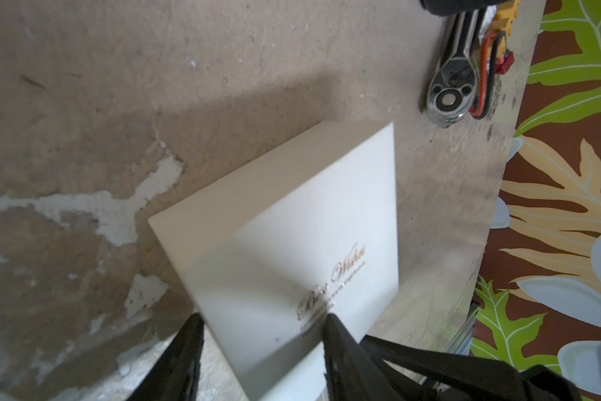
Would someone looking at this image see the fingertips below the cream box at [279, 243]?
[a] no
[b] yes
[b] yes
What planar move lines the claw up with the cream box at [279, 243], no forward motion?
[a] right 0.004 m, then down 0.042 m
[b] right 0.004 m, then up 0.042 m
[b] right 0.004 m, then up 0.042 m
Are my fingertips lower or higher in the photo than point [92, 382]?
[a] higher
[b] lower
[a] higher
